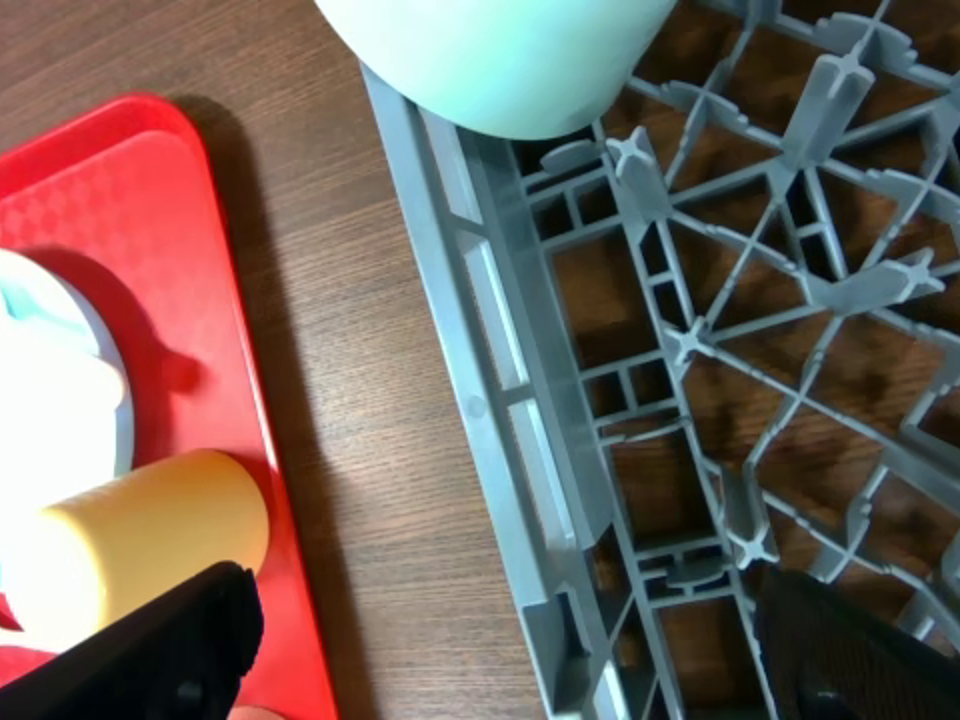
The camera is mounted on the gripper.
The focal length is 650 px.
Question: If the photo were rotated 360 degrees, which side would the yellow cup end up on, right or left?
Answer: Left.

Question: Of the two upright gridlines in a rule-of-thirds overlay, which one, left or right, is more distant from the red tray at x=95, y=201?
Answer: Right.

